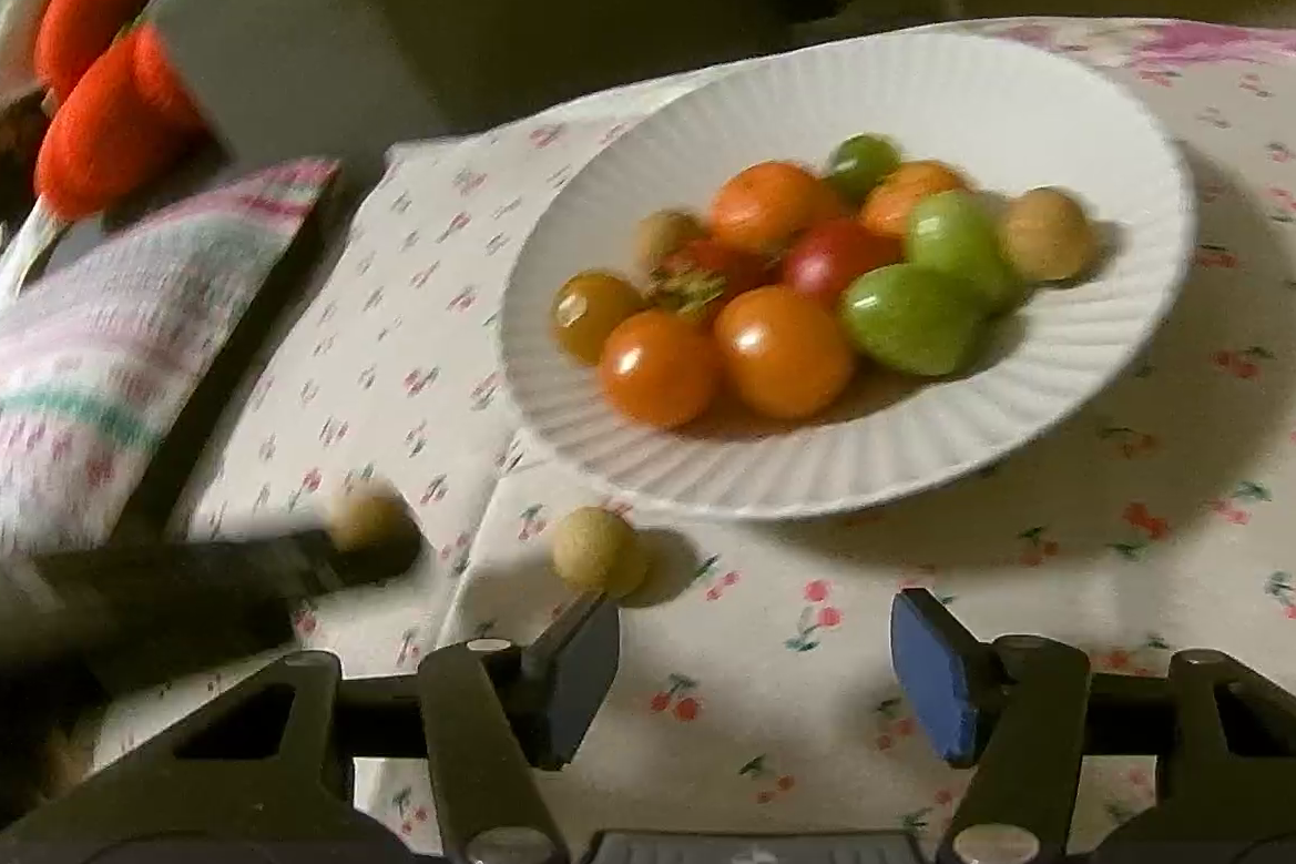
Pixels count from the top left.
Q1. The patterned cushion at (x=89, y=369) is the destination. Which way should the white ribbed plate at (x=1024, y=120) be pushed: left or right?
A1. Left.

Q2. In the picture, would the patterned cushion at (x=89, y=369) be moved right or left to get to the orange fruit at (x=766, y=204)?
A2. Right.

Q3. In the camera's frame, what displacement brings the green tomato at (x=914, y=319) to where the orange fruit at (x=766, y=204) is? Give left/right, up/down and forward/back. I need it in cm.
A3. 3 centimetres to the left, 4 centimetres up and 5 centimetres forward.

